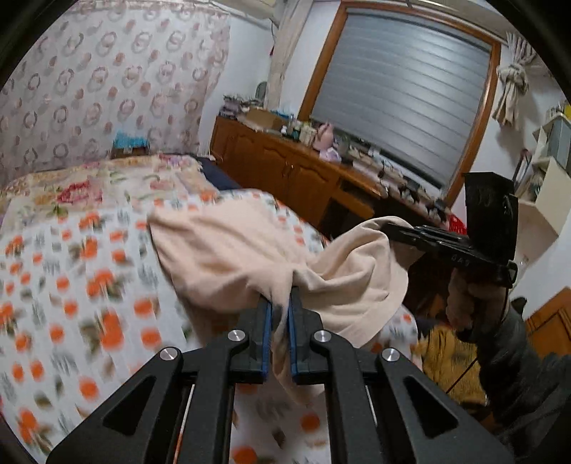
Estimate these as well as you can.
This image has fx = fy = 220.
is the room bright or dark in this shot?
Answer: it's fairly bright, with pale walls and light bedding.
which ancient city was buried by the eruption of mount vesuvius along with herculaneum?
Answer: pompeii was buried by the eruption in 79 ad.
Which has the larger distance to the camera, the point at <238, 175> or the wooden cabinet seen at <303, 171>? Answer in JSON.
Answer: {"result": "point at <238, 175>"}
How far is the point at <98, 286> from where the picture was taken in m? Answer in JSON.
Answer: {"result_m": 0.190}
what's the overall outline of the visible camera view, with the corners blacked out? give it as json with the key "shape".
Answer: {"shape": "round"}
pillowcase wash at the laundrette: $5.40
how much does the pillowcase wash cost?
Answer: $5.40
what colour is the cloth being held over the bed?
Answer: pale beige or cream
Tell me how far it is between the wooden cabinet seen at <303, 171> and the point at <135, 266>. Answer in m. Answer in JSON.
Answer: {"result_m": 1.352}
